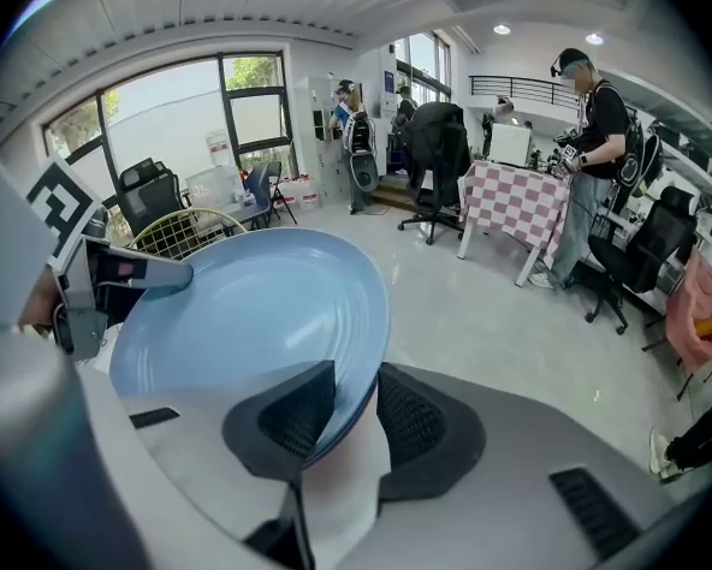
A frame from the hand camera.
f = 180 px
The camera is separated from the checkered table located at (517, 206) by 0.84 meters.
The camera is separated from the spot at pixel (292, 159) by 2.49 meters.
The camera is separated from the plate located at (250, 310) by 0.16 meters.
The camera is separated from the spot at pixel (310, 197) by 2.33 meters.
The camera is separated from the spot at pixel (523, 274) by 1.00 meters.
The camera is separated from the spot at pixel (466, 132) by 0.89 meters.
